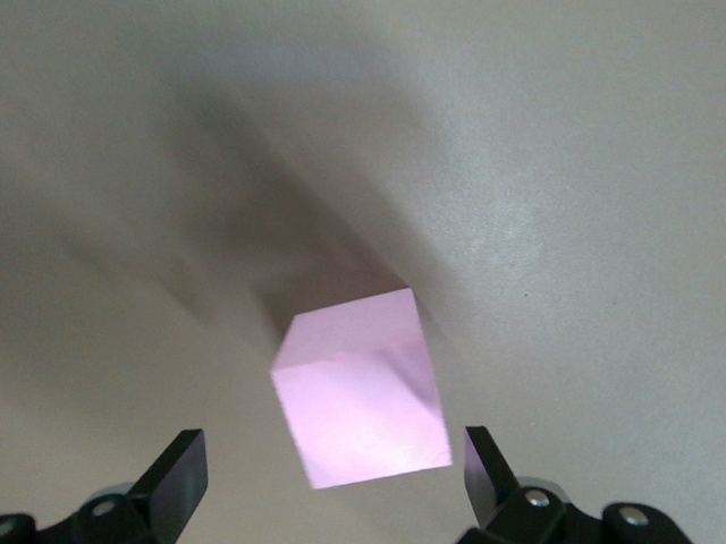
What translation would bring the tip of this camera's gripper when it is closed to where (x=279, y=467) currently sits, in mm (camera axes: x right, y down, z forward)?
(-38, 51, 86)

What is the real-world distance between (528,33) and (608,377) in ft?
0.559

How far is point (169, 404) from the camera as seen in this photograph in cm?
24.1

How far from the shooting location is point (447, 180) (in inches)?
7.90

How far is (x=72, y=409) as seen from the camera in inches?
9.61

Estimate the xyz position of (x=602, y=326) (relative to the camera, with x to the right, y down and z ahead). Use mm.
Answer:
(118, 27, 217)

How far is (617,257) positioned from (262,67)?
185mm

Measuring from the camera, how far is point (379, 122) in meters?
0.195

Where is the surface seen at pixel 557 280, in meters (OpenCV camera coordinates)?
(0.093, 0.003, 0.212)

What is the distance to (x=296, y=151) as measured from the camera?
20.0 centimetres

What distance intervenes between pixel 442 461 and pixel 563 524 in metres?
0.078

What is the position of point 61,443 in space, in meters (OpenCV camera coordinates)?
(-0.176, 0.098, 0.251)

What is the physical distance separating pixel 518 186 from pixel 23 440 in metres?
0.305

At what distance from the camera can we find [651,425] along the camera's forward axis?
23.2cm

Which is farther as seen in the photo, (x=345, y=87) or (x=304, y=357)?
(x=345, y=87)

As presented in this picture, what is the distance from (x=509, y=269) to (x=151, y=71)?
18.7cm

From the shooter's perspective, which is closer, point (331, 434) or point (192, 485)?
point (192, 485)

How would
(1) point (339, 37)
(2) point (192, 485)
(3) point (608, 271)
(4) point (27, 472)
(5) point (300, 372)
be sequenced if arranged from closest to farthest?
(2) point (192, 485) < (5) point (300, 372) < (1) point (339, 37) < (3) point (608, 271) < (4) point (27, 472)

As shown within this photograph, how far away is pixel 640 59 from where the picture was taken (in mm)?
182

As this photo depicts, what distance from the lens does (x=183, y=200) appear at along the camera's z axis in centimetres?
20.8

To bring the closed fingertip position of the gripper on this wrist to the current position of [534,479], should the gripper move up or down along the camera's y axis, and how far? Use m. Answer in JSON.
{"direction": "down", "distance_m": 0.050}

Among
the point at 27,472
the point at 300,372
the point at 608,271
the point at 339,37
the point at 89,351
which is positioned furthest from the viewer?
the point at 27,472

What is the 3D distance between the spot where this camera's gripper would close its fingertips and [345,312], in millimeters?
59

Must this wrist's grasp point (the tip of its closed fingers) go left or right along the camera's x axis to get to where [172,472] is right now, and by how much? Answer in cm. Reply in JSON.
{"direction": "left", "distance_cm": 4.3}

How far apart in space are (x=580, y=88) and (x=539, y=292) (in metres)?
0.093

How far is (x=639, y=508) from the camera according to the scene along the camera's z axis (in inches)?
3.78
